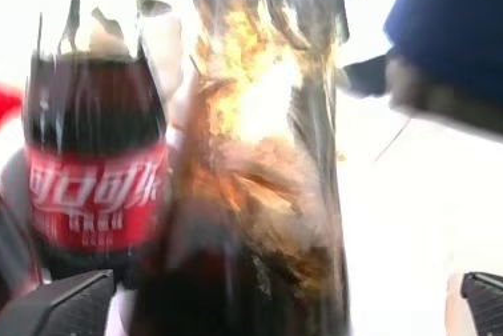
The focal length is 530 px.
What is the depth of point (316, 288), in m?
0.101
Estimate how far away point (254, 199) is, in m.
0.093
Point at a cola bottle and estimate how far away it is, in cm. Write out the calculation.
Position in the image: (95, 110)
Edges: (24, 114), (162, 110)
Size in pixels = √((162 − 24)² + (114 − 110)²) = 138 px
Actual size ≈ 5.0 cm
Distance = focal length × actual size ÷ size in pixels = 530 × 5.0 ÷ 138 = 19.2 cm
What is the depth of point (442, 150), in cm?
50.3
